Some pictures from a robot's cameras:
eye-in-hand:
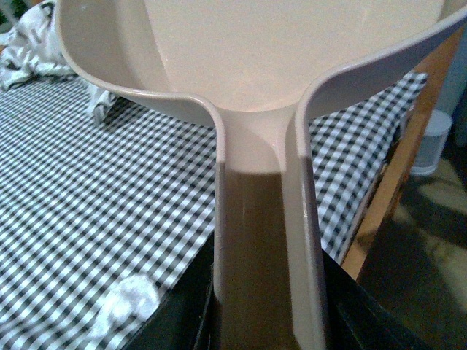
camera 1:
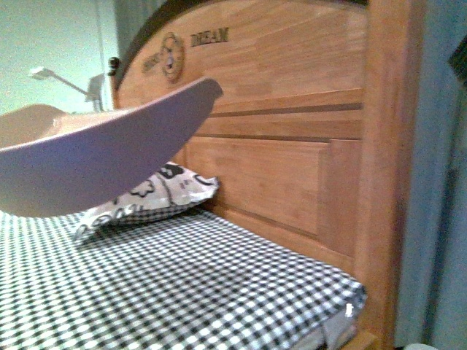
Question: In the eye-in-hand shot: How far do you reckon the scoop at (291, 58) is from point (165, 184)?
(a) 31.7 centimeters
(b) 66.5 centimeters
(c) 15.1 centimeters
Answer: a

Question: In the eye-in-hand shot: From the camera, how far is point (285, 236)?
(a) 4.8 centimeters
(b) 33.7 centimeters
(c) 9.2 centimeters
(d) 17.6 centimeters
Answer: c

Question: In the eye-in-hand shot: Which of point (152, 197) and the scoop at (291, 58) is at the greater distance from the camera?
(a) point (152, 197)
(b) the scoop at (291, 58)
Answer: a

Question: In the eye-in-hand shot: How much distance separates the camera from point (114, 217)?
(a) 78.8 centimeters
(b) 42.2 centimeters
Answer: b

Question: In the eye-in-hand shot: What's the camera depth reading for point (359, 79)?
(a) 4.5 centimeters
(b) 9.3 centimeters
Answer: b

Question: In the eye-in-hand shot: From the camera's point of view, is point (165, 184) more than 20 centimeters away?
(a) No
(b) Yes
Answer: b

